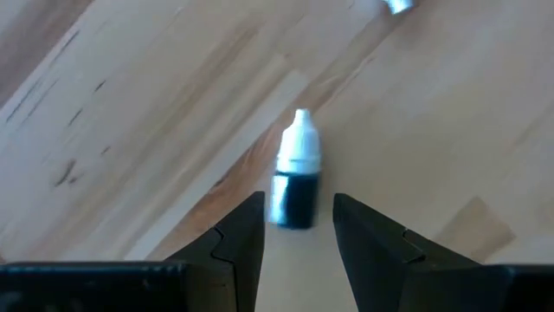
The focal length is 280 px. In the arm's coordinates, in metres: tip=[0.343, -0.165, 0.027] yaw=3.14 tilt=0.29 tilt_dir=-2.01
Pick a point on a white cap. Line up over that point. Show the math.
White cap: at (299, 146)
Going straight down, the gripper lands at: (301, 203)
Gap right in the image ≈ -0.001 m
Gap up in the image ≈ 0.024 m
Image right, in the arm's axes = (cos(yaw), sin(yaw)) = (cos(3.14), sin(3.14)) = (-1.000, 0.002)
Image up, in the arm's axes = (-sin(yaw), cos(yaw)) = (-0.002, -1.000)
Move = gap right * image right + gap up * image up = -0.001 * (-1.000, 0.002) + 0.024 * (-0.002, -1.000) = (0.001, -0.024) m
Goal = tip + move = (0.343, -0.165) + (0.001, -0.024) = (0.344, -0.189) m
Length of the move = sqrt(0.001^2 + (-0.024)^2) = 0.024 m
Lined up to begin with (within 0.02 m)? 0.024 >= 0.02, so no
